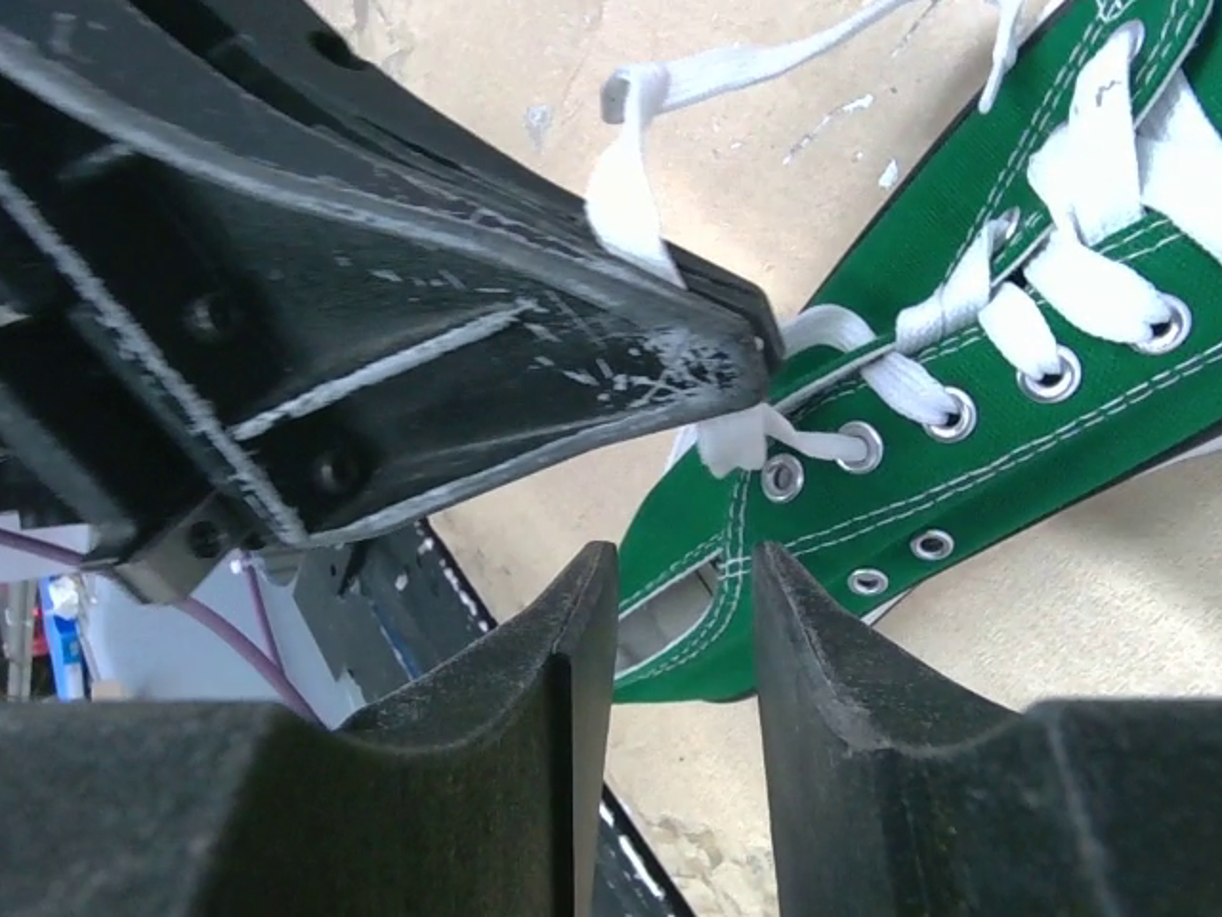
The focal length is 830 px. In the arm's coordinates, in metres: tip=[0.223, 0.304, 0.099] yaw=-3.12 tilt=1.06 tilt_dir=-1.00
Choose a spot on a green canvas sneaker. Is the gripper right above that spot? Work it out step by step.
Green canvas sneaker: at (1161, 268)
Spot straight below the gripper: (915, 518)
Error right in the image: about 0.069 m
Error up in the image: about 0.048 m
Image right, in the arm's axes = (cos(yaw), sin(yaw)) = (cos(-3.12), sin(-3.12)) = (-1.000, -0.022)
Image up, in the arm's axes = (-sin(yaw), cos(yaw)) = (0.022, -1.000)
Move = error right * image right + error up * image up = 0.069 * (-1.000, -0.022) + 0.048 * (0.022, -1.000) = (-0.068, -0.050) m
Target = tip + move = (0.223, 0.304) + (-0.068, -0.050) = (0.155, 0.254) m
Distance to move = sqrt((-0.068)^2 + (-0.050)^2) = 0.084 m
Lined up (within 0.02 m)? 0.084 >= 0.02, so no
